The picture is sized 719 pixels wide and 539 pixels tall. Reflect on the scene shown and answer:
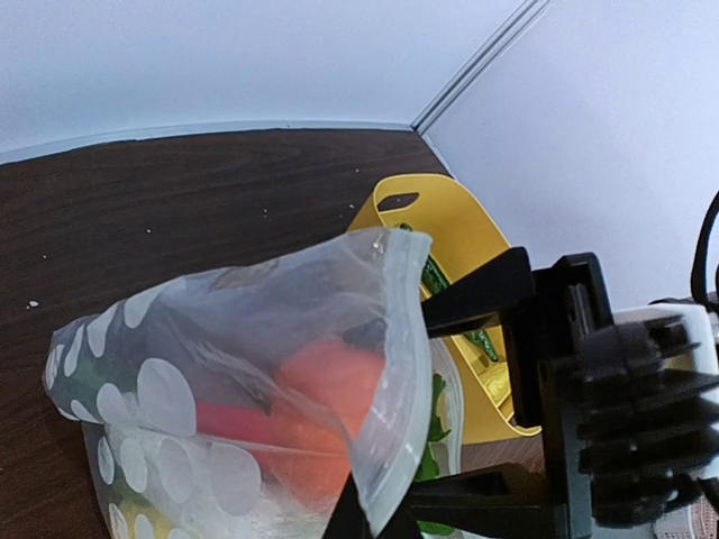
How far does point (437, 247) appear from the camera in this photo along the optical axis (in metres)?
0.548

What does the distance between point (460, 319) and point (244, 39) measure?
438 mm

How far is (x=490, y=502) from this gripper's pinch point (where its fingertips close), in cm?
5.4

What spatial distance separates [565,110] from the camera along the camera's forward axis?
61.8 cm

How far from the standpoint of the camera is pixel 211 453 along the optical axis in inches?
6.17

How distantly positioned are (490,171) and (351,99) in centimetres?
33.5

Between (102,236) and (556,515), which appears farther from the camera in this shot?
(102,236)

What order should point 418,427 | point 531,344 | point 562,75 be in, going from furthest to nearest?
point 562,75 > point 531,344 > point 418,427

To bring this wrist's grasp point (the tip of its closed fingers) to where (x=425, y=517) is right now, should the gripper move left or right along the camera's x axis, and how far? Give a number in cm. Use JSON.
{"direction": "right", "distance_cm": 2.0}

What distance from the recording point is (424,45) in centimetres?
57.2

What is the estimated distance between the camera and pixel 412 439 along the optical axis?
80mm

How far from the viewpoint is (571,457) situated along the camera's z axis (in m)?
0.105

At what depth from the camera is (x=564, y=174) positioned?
0.659 meters

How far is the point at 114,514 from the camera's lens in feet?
0.619

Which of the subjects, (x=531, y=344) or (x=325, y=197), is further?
(x=325, y=197)

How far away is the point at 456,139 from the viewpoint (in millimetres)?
784

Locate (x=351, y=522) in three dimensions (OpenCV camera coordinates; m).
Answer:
(-0.003, 0.047, 0.064)

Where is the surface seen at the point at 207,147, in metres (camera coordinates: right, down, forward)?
(-0.205, -0.170, 0.431)

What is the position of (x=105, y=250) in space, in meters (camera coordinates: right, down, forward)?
(-0.249, -0.029, 0.297)

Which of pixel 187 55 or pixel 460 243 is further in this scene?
pixel 460 243

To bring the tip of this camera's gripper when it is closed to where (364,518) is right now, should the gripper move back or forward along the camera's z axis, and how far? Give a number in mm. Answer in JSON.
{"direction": "back", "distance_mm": 27}

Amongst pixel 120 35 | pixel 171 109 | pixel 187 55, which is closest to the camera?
pixel 120 35

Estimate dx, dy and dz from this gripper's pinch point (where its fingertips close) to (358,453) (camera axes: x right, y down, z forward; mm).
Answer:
(-3, -15, -15)

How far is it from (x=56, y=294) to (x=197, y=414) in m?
0.220

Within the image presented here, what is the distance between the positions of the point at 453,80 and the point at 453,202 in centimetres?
39.4

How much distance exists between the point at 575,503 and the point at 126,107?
52.3 centimetres
